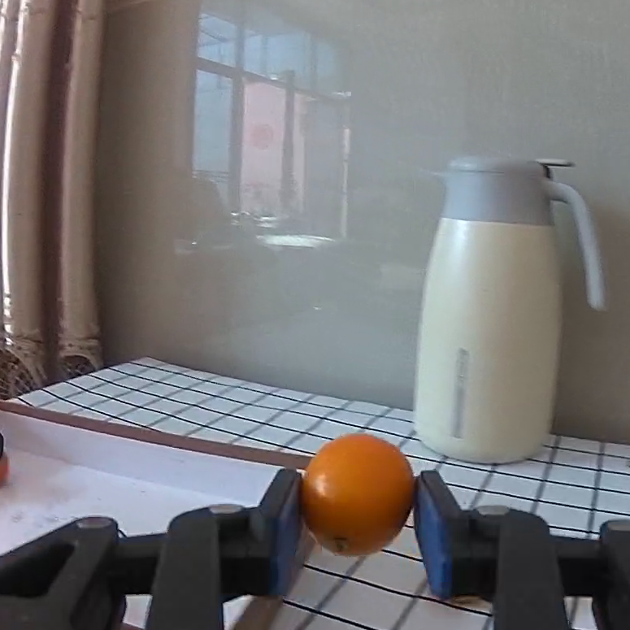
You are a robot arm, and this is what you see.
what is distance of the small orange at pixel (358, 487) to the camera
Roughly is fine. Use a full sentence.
The z-distance from the camera to the small orange at pixel (358, 487) is 0.13 m.
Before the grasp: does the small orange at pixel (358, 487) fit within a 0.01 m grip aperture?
no
